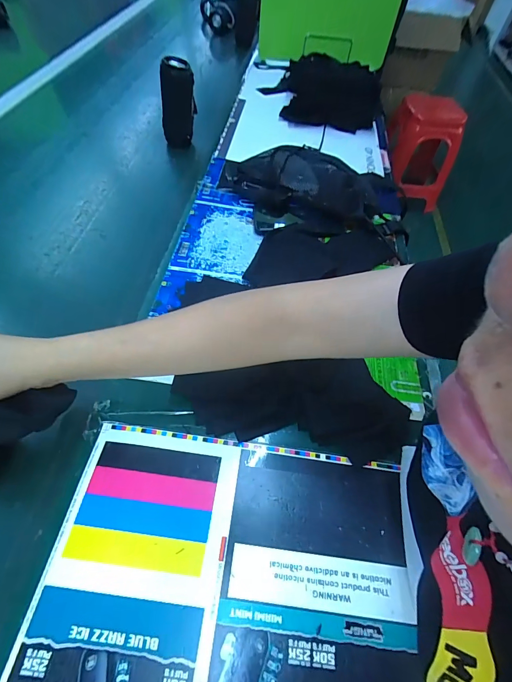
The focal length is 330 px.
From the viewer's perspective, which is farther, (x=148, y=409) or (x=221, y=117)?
(x=221, y=117)

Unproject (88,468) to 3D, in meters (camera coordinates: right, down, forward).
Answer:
(-0.173, 0.132, 0.342)

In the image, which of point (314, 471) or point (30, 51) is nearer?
point (314, 471)

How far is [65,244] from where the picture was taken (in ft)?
1.782

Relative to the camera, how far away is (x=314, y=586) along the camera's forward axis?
29.8 centimetres

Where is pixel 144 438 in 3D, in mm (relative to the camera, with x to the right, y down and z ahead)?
(-122, 107, 362)

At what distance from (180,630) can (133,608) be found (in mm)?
44

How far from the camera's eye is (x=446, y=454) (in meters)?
0.236

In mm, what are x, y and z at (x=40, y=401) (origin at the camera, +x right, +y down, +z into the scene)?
(-197, 55, 304)

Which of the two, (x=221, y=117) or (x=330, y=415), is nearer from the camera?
(x=330, y=415)

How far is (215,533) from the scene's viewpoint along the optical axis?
31.6 cm

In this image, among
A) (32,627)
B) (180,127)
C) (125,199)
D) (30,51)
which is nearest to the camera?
(32,627)

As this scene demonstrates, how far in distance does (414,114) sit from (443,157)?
0.843 ft

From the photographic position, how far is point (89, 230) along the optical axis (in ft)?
1.845

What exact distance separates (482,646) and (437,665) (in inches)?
1.22

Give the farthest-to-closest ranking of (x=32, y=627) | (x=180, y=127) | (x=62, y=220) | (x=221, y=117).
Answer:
(x=221, y=117)
(x=180, y=127)
(x=62, y=220)
(x=32, y=627)

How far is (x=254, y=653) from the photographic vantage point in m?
0.271

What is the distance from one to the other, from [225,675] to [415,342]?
30.6 centimetres

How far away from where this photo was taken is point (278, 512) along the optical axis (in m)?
0.331

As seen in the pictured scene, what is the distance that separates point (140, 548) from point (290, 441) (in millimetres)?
180

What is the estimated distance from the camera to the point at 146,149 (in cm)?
70.7

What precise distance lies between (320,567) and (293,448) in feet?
0.366

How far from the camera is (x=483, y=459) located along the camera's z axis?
3.17 inches
